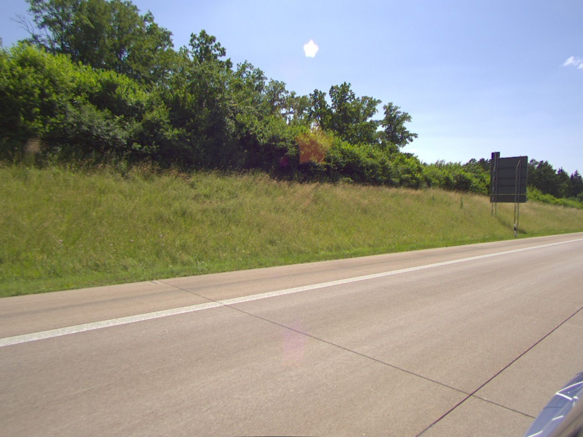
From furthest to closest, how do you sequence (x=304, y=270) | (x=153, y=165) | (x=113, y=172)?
(x=153, y=165), (x=113, y=172), (x=304, y=270)

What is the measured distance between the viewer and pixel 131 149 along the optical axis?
680 inches

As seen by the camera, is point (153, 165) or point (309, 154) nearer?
point (153, 165)

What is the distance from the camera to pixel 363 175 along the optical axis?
3013cm

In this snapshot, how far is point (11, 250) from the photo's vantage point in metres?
9.30

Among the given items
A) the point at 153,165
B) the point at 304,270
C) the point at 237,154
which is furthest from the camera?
the point at 237,154

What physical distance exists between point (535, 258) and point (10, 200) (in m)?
17.5

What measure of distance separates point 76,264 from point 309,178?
17.7m

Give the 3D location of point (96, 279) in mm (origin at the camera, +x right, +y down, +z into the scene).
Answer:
(-4380, 1326, 7952)

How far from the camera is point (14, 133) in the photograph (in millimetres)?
13968

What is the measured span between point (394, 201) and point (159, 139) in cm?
1746

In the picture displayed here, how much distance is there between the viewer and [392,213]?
980 inches

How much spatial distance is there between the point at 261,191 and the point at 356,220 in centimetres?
587

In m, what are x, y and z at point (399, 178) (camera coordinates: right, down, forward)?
(9.65, -3.45, 32.80)

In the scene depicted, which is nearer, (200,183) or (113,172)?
(113,172)

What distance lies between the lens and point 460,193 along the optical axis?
130 feet

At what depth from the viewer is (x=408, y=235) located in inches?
845

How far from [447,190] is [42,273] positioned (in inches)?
1456

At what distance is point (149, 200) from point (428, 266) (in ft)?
35.1

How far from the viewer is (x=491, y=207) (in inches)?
1556

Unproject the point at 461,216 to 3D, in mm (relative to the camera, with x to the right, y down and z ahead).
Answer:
(14057, -124, 30487)

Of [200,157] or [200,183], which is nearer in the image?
[200,183]

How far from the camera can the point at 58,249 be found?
32.4 ft
